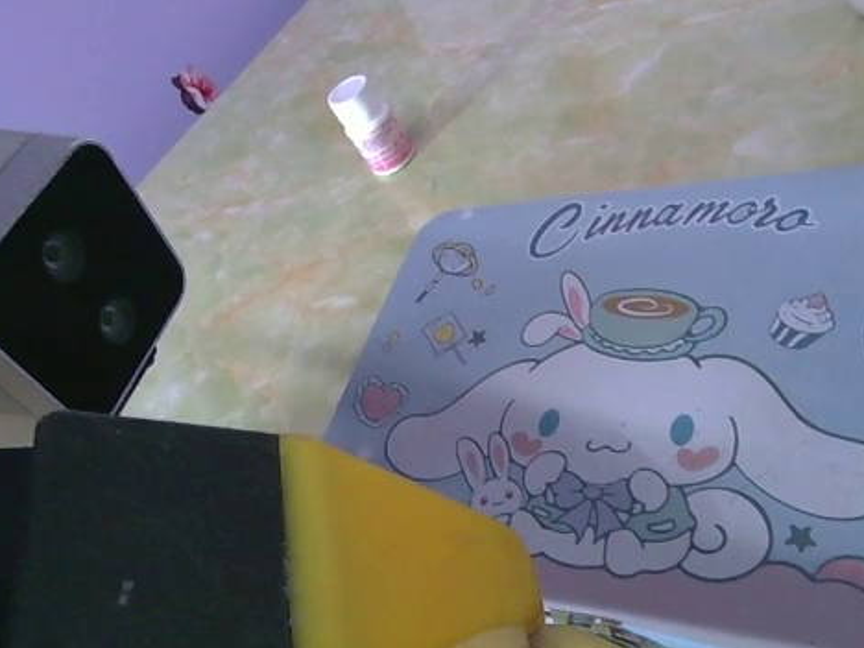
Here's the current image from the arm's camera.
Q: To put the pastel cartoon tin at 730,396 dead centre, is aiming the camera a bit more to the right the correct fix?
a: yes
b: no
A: a: yes
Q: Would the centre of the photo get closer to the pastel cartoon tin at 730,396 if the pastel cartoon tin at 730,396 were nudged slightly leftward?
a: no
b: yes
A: b: yes
